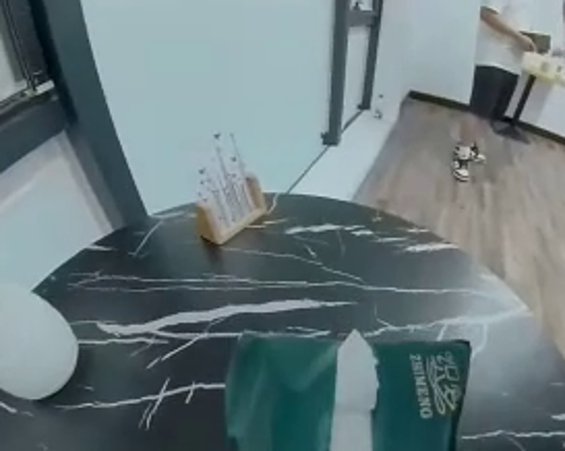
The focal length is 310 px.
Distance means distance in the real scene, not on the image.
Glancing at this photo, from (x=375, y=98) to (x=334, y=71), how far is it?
2.228 ft

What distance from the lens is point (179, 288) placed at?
405 millimetres

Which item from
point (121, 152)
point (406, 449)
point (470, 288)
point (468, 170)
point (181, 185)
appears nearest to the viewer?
point (406, 449)

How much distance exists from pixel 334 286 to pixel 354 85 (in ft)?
7.436

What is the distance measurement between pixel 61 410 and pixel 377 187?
5.531ft

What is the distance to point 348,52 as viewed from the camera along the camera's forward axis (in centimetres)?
203.8

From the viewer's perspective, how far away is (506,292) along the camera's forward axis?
0.338m

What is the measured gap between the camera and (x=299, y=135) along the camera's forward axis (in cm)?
171.5

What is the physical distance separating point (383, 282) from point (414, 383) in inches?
12.33

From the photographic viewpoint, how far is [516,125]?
2424 mm

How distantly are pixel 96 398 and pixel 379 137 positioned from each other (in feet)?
7.293

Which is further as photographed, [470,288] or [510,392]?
[470,288]

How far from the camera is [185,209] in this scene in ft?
1.802

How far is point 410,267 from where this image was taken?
388 millimetres

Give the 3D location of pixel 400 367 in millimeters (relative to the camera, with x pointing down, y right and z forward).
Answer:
(39, 33, 77)

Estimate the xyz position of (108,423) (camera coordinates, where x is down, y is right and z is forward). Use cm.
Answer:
(19.0, -19.4, 26.9)

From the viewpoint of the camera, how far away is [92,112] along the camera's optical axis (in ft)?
2.030

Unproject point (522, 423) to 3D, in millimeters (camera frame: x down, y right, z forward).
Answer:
(182, 237, 205)

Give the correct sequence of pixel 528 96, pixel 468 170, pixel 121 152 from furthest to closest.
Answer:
pixel 528 96, pixel 468 170, pixel 121 152

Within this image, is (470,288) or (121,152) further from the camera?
(121,152)

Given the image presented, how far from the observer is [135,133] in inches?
32.23

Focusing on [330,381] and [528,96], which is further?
[528,96]

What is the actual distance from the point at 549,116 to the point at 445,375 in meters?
3.287
